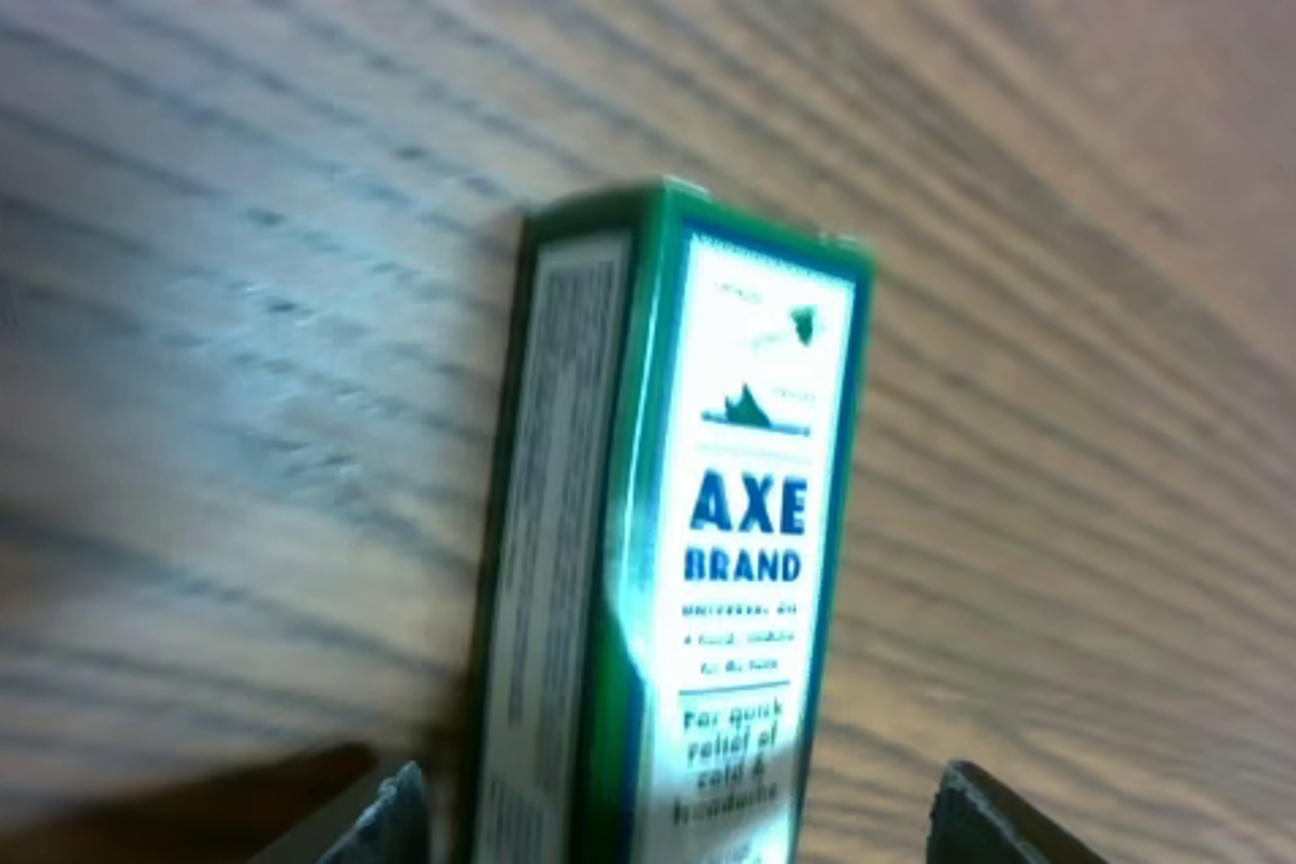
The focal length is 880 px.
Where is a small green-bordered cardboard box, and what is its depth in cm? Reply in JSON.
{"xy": [691, 308], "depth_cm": 8.5}
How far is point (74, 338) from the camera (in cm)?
7.9
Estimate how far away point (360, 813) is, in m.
0.08
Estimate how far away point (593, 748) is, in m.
0.09
